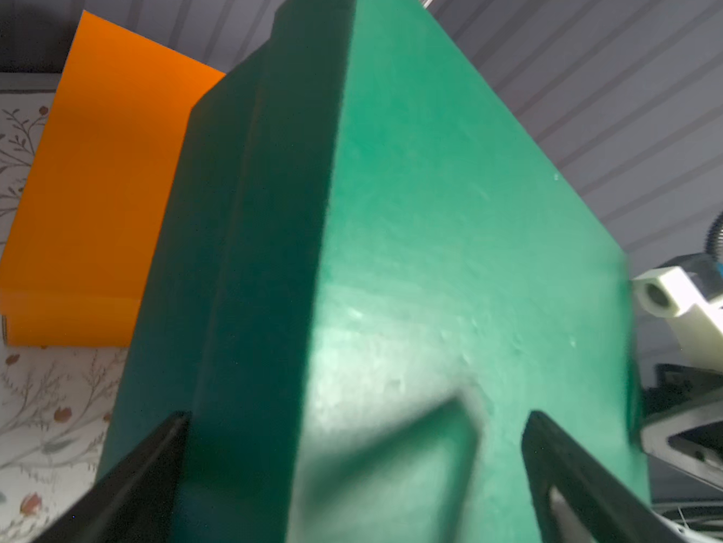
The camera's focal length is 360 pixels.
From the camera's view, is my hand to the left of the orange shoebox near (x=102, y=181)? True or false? False.
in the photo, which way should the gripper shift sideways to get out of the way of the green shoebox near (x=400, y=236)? left
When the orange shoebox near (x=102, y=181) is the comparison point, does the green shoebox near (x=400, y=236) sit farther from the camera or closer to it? closer
